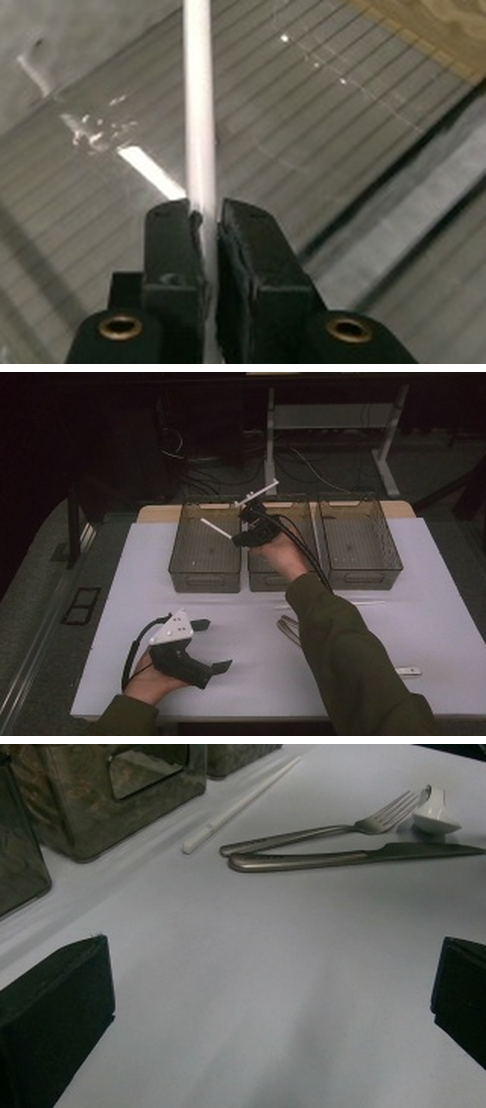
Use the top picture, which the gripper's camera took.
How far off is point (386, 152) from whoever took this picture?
9.8 inches
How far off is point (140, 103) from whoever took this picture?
10.1 inches
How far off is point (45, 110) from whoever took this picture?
9.9 inches
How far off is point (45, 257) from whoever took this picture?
8.5 inches
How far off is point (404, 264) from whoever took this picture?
8.8 inches
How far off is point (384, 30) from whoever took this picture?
11.2 inches
